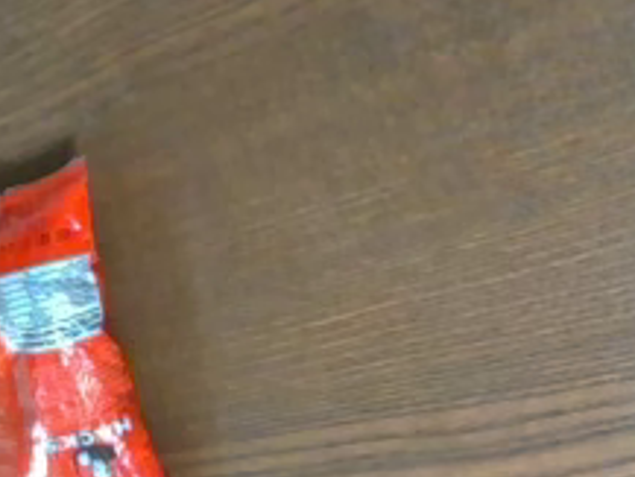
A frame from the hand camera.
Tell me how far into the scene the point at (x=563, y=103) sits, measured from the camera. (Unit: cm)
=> ~30.8 centimeters
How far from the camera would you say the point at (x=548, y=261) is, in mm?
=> ~319 millimeters
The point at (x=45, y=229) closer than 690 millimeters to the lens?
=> yes
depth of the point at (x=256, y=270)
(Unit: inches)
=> ~13.6 inches
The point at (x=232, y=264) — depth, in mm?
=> ~347 millimeters
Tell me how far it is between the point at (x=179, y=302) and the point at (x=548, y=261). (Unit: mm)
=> ~129 millimeters
